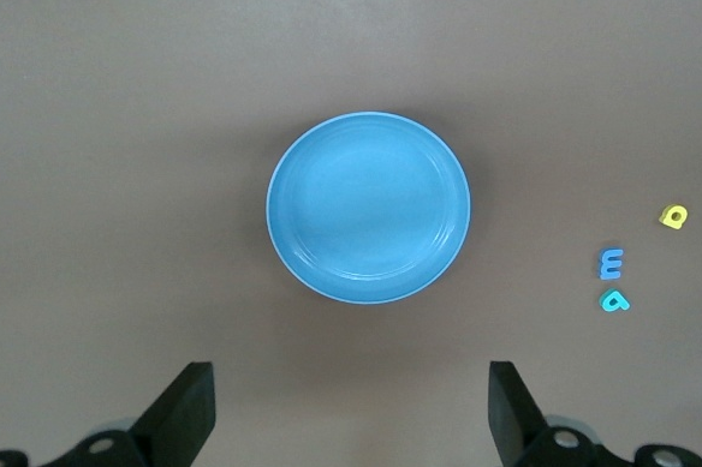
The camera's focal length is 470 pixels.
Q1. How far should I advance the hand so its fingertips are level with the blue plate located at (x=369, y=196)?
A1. 30.8 cm.

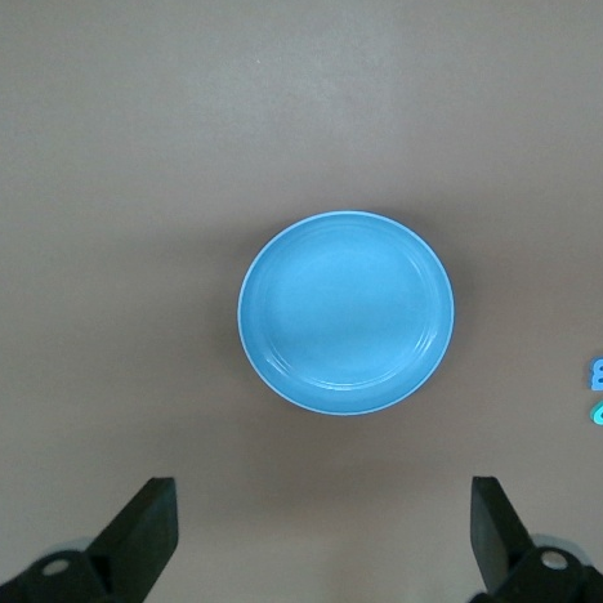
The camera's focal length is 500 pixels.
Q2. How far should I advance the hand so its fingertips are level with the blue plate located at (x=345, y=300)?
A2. 31.3 cm.

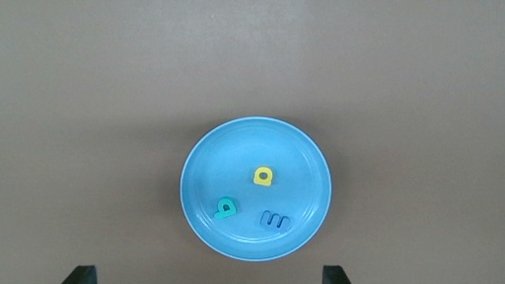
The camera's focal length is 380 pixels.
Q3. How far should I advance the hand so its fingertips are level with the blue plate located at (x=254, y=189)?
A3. 35.2 cm.

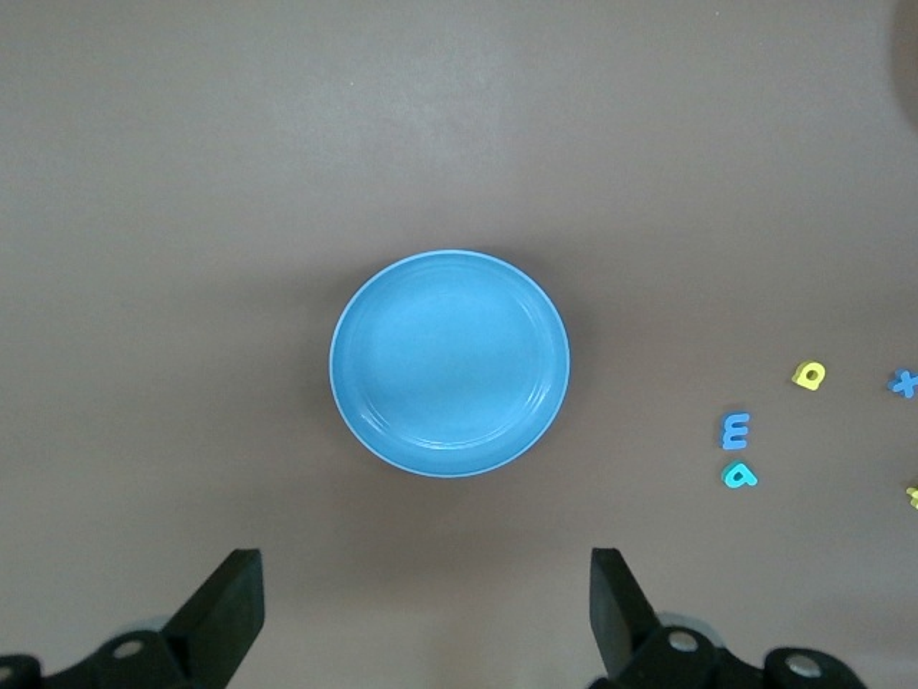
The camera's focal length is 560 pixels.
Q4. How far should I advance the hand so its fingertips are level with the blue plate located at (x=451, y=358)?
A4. 31.5 cm.

